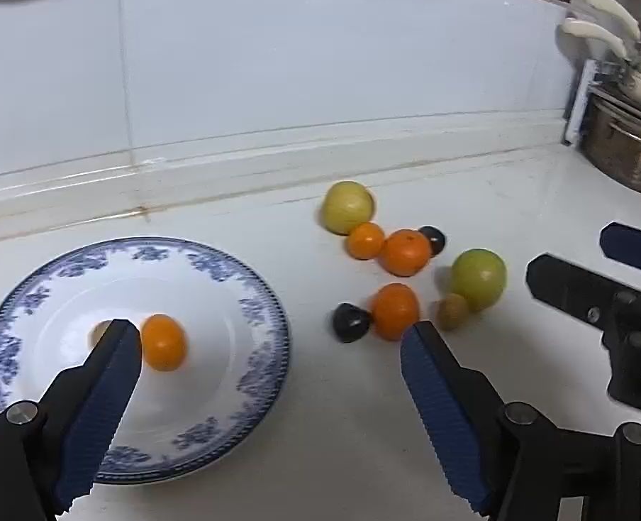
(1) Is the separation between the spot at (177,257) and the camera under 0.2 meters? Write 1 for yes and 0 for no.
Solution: 0
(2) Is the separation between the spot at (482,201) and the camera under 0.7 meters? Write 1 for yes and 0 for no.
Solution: 1
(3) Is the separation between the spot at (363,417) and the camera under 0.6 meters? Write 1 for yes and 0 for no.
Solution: 1
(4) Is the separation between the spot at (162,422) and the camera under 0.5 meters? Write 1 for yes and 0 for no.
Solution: 1
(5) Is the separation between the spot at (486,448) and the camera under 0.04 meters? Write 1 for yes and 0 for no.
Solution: 0
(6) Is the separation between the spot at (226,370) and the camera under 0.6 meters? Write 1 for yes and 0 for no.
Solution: 1
